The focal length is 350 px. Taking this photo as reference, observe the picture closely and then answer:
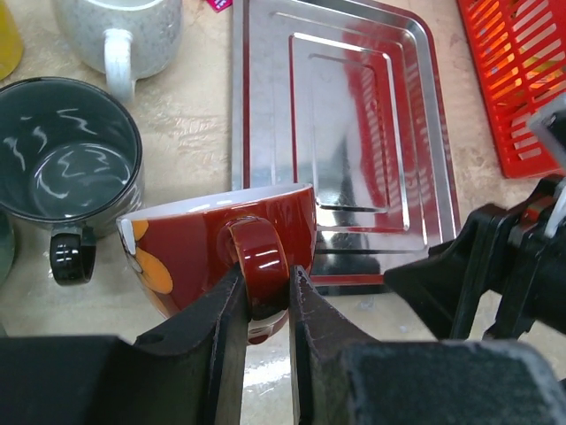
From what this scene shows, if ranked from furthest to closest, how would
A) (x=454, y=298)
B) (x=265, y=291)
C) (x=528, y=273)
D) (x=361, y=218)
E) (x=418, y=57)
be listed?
(x=418, y=57) → (x=361, y=218) → (x=454, y=298) → (x=528, y=273) → (x=265, y=291)

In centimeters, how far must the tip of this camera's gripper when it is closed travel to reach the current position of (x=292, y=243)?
2.2

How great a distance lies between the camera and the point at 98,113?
9.08 inches

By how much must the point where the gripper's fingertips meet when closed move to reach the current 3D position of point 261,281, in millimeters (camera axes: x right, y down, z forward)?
(-2, 0, -22)

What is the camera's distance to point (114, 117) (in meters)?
0.226

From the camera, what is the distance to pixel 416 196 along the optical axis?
0.387 m

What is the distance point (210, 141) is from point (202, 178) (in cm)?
3.8

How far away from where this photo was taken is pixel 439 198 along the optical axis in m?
0.395

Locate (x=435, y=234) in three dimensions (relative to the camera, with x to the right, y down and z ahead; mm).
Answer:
(164, 21, 384)

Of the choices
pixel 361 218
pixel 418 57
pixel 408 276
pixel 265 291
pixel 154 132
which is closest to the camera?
pixel 265 291

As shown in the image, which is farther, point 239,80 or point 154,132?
point 239,80

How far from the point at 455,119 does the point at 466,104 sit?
34 mm

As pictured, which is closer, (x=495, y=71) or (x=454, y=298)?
(x=454, y=298)

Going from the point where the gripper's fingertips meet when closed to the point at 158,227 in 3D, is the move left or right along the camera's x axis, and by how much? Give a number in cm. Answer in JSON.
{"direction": "left", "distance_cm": 4.5}

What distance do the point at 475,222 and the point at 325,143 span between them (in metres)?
0.197

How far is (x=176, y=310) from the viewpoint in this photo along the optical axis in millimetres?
152

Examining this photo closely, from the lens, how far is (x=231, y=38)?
1.159 feet

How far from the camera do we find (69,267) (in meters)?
0.199

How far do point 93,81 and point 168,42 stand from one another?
0.268ft

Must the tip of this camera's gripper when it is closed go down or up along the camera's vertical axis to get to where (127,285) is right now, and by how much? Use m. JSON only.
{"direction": "down", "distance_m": 0.031}

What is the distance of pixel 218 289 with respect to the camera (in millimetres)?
112

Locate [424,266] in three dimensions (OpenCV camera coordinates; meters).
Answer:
(0.098, 0.037, 0.246)

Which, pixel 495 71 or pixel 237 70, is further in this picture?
pixel 495 71

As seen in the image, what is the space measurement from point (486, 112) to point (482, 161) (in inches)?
2.96

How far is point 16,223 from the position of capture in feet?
0.841

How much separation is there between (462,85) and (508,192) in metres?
0.153

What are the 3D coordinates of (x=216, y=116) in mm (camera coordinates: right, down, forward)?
(-69, -94, 328)
